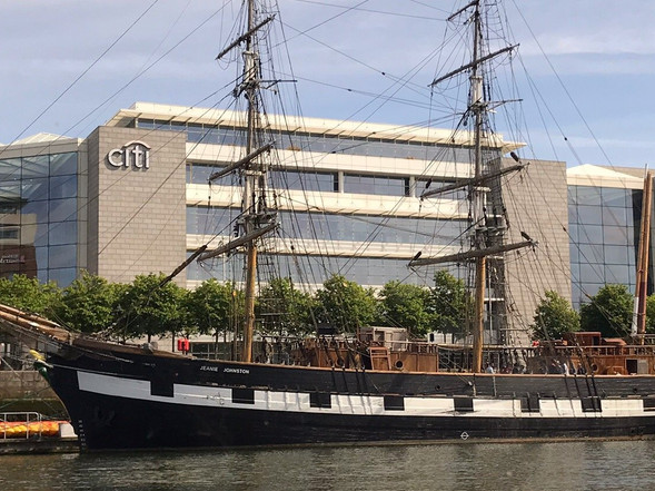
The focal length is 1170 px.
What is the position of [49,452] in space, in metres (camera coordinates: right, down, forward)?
(-11.84, 8.83, 50.47)

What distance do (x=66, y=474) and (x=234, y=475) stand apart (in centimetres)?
601

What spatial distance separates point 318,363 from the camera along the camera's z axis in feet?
170

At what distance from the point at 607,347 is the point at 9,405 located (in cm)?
3059

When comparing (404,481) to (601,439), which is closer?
(404,481)

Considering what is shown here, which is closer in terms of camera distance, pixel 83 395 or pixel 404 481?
pixel 404 481

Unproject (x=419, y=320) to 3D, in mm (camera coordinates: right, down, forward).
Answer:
(6300, 5091, 79642)

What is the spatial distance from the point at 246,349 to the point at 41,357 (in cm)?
927

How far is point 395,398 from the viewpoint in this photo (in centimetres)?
5231

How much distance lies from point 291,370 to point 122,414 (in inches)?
282

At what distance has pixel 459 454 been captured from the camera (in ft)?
152

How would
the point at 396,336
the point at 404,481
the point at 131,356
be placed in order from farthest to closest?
the point at 396,336 > the point at 131,356 > the point at 404,481

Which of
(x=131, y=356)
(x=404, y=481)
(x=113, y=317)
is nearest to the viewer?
(x=404, y=481)

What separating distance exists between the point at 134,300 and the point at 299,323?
10332 millimetres

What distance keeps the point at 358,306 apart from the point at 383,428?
24886mm

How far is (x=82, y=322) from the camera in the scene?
71.9 meters

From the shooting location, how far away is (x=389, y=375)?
52.0 m

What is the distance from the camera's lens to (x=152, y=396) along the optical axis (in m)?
47.6

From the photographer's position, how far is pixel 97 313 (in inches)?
2845

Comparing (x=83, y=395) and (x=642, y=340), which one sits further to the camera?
(x=642, y=340)

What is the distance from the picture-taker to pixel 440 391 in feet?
176

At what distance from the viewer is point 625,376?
193ft

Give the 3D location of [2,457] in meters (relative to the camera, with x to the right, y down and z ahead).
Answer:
(-13.34, 8.70, 48.75)
